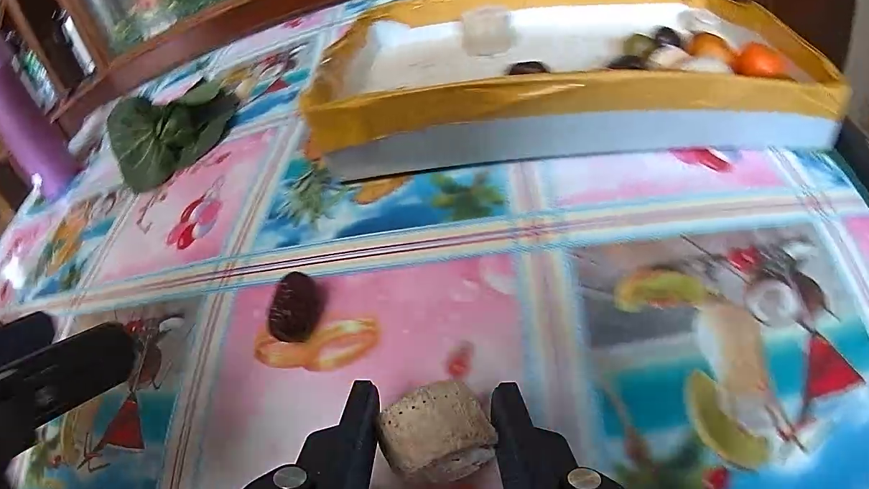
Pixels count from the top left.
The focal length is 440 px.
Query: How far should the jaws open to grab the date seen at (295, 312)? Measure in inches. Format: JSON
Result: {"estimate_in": 0.8}
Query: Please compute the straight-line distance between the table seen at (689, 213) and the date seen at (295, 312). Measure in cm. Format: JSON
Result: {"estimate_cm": 16.6}
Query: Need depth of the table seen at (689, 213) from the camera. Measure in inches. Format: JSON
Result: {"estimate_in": 6.5}
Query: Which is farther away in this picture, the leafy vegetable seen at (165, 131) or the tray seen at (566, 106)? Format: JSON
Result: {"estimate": "leafy vegetable"}
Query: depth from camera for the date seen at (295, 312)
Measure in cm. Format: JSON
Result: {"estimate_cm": 16.0}
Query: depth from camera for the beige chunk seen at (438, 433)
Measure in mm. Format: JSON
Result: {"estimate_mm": 104}
